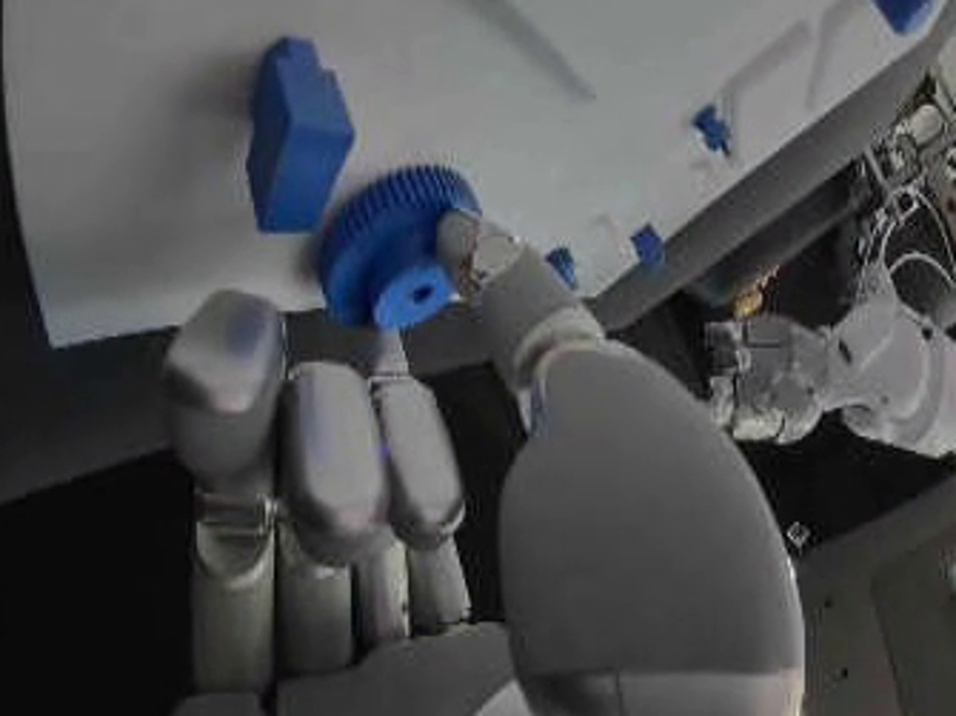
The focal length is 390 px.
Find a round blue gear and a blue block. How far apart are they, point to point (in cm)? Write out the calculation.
Round blue gear: at (380, 266), depth ≈ 12.2 cm
Blue block: at (303, 135), depth ≈ 5.5 cm
Offset across the image ≈ 0.2 cm
Depth offset = 12.2 − 5.5 = 6.7 cm
Distance = √(offset across the image² + depth offset²) = √(0.2² + 6.7²) = 6.7 cm
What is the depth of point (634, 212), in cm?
22.2
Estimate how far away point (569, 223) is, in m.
0.193
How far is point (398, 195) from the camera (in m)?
0.108
